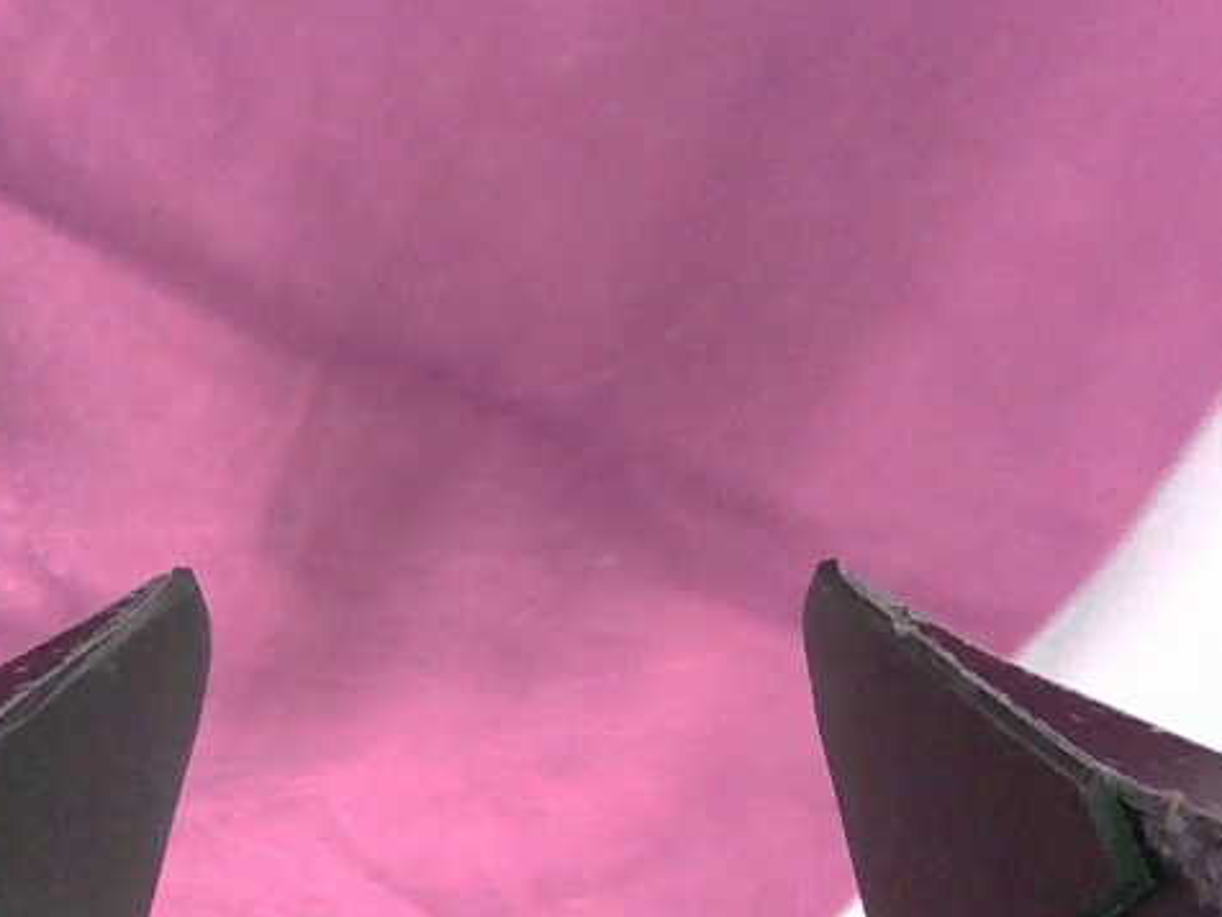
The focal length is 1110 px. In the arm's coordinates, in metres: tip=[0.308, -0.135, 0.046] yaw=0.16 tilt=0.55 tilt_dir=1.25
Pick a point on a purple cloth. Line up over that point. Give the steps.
Purple cloth: pixel (486, 247)
Going straight down, the gripper lands at: (440, 483)
Offset right in the image ≈ 0.008 m
Offset up in the image ≈ 0.038 m
Image right, in the arm's axes = (cos(yaw), sin(yaw)) = (cos(0.16), sin(0.16)) = (0.987, 0.159)
Image up, in the arm's axes = (-sin(yaw), cos(yaw)) = (-0.159, 0.987)
Move = offset right * image right + offset up * image up = 0.008 * (0.987, 0.159) + 0.038 * (-0.159, 0.987) = (0.002, 0.039) m
New position = tip + move = (0.308, -0.135) + (0.002, 0.039) = (0.310, -0.096) m
Length of the move = sqrt(0.002^2 + 0.039^2) = 0.039 m
Lined up before moving (within 0.02 m)? 0.039 >= 0.02, so no
